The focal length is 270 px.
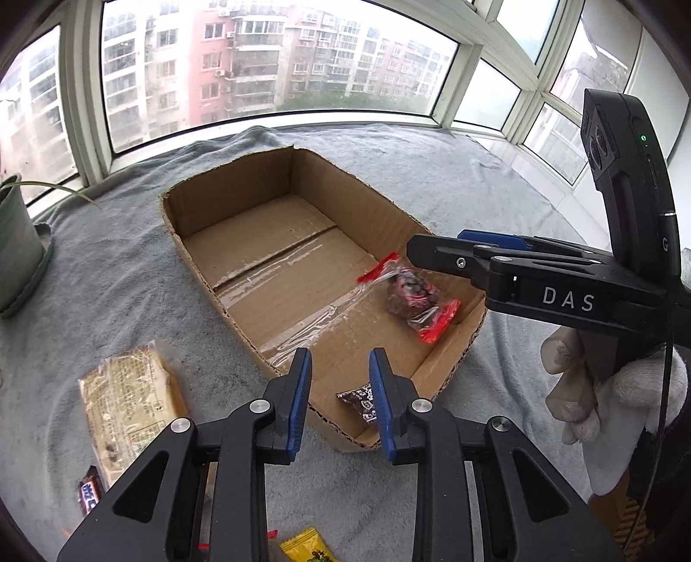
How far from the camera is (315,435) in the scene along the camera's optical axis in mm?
164

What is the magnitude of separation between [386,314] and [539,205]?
63.3cm

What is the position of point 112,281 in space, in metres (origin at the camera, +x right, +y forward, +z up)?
(-0.225, 0.191, 0.006)

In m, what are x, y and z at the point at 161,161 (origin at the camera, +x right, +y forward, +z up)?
(-0.278, 0.309, 0.195)

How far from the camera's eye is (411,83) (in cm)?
53.9

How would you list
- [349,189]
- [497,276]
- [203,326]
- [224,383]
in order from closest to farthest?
[497,276] < [224,383] < [203,326] < [349,189]

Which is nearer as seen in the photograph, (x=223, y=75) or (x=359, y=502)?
(x=359, y=502)

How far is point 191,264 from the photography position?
15.4 centimetres

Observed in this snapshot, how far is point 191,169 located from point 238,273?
0.730ft

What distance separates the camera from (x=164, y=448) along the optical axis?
0.169ft

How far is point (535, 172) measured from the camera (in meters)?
0.796

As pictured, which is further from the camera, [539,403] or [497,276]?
[539,403]

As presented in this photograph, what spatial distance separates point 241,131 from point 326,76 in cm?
22.0

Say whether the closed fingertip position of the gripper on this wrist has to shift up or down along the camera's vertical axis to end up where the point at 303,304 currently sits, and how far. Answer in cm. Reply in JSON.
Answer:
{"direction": "up", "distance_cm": 2.1}

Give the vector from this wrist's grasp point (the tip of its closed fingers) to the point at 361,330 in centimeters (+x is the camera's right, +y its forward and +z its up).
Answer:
(1.8, 8.4, -0.1)

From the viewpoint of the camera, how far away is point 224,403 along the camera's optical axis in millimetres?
163

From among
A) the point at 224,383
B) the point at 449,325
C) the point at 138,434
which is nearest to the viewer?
the point at 138,434

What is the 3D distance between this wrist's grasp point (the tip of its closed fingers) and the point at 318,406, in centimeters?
6.6

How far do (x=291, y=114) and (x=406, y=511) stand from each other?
61.2cm

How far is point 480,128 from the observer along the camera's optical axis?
0.860m

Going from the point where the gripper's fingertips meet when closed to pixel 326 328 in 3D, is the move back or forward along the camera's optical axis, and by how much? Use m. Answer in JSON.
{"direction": "forward", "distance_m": 0.080}

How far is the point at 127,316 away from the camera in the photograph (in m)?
0.178

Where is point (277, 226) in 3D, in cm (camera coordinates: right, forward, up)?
(-6.5, 26.7, 6.3)

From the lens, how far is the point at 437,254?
0.416 feet

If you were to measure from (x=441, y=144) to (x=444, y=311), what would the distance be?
566 mm

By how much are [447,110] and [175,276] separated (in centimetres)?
83.0

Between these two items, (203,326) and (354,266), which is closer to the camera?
(203,326)
